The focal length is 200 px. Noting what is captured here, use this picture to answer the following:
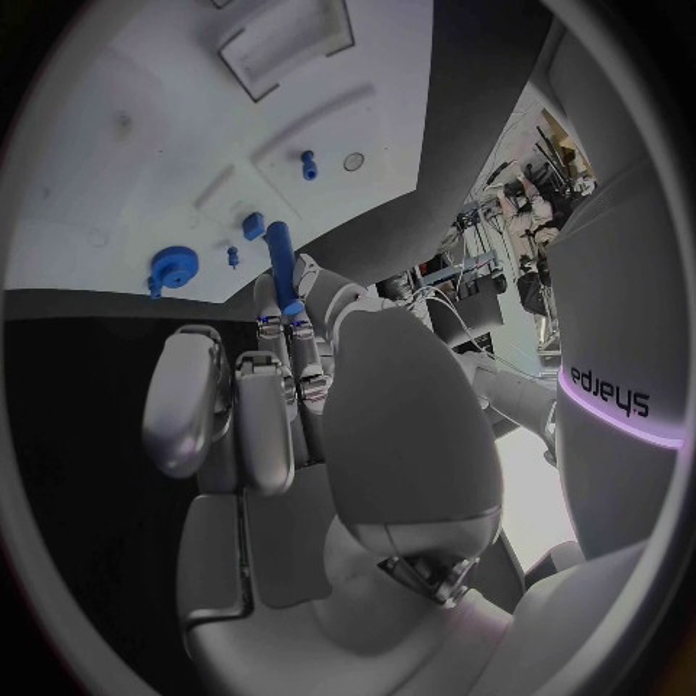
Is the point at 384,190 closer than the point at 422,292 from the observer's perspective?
Yes

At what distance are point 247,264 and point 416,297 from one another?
1230 millimetres

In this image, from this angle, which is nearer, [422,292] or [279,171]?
[279,171]

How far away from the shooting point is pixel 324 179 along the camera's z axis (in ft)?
0.590

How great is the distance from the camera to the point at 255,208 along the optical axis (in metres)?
0.178

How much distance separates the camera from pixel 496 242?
7.413 ft

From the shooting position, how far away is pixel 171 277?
0.177 metres

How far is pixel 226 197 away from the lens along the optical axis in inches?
5.87

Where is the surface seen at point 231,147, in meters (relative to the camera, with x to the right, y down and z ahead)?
(-0.089, -0.129, 0.110)

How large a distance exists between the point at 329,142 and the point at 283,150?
0.042 metres

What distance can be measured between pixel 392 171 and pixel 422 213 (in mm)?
164

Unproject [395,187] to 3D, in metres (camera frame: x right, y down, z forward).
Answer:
(0.074, -0.182, 0.237)

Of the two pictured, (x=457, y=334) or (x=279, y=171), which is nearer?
(x=279, y=171)

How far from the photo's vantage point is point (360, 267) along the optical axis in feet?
1.643

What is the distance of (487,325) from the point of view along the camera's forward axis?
4.066ft

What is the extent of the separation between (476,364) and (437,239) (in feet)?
0.961

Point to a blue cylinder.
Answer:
(279,261)

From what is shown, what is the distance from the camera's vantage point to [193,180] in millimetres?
115
